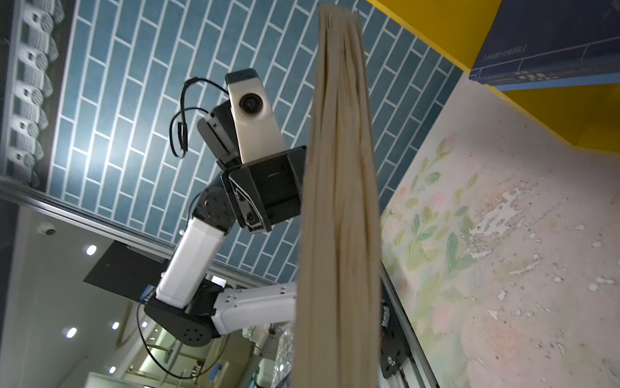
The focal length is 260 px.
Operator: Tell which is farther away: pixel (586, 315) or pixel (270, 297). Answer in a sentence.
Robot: For pixel (586, 315) versus pixel (270, 297), the deeper object is pixel (270, 297).
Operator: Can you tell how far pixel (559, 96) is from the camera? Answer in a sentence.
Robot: The image puts pixel (559, 96) at a depth of 0.264 m.
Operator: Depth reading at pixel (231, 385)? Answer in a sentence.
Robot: The z-distance from the camera to pixel (231, 385) is 0.068 m.
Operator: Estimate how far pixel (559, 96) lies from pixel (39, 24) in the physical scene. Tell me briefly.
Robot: Straight-line distance, pixel (39, 24) to pixel (559, 96): 0.947 m.
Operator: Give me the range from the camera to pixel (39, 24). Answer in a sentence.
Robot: The camera sees pixel (39, 24) at a depth of 0.621 m.
